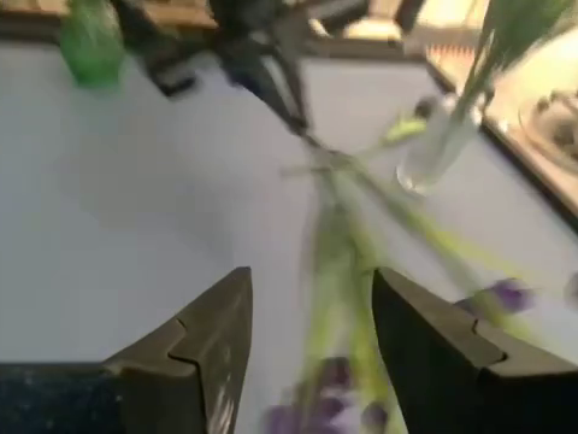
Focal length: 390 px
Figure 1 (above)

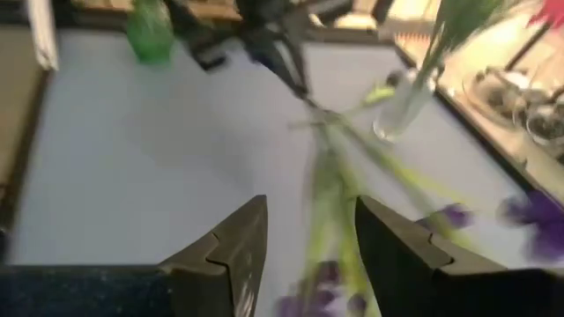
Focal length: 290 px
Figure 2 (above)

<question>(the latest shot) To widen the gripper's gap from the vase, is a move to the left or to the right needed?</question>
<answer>left</answer>
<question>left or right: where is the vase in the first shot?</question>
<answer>right</answer>
